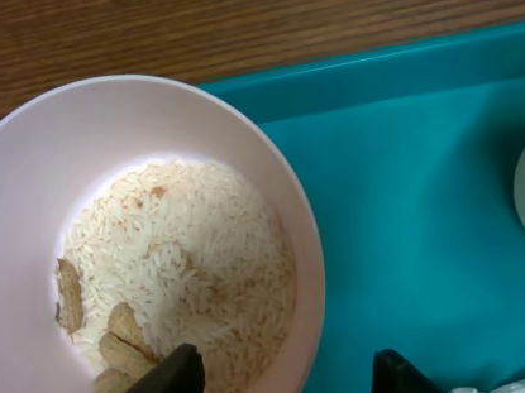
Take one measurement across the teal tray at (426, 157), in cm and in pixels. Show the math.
Actual size ≈ 12.1 cm
Edges: (438, 39), (504, 381)
Apparent size = √((504 - 438)² + (381 - 39)²) = 348 px
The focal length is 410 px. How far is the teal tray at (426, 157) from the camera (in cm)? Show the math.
Depth = focal length · actual size / apparent size = 410 · 12.1 / 348 = 14.3 cm
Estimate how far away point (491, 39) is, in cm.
14.0
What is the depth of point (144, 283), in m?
0.139
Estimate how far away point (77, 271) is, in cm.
14.0
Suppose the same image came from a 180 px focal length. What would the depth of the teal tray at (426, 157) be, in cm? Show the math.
Depth = focal length · actual size / apparent size = 180 · 12.1 / 348 = 6.3 cm
